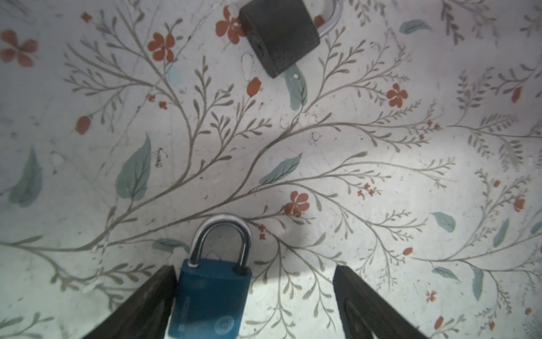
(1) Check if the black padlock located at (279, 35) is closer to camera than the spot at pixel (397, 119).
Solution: Yep
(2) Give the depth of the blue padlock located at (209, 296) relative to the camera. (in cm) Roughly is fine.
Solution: The camera is 9 cm from the blue padlock located at (209, 296).
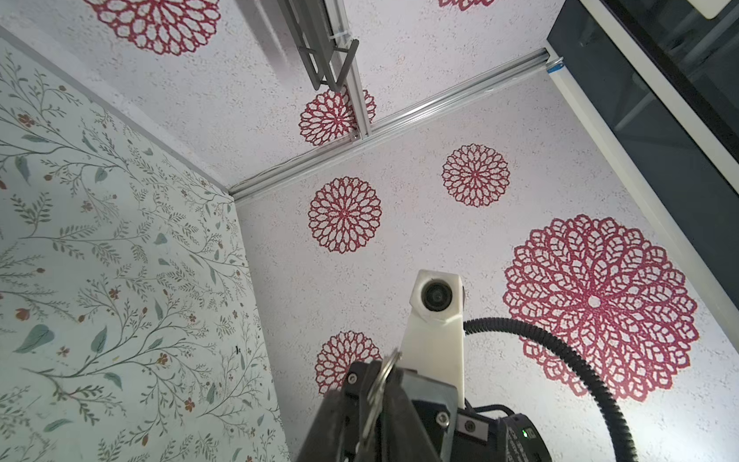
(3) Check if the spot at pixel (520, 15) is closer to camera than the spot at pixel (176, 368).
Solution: Nope
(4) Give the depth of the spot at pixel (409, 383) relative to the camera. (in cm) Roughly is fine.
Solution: The camera is 14 cm from the spot at pixel (409, 383).
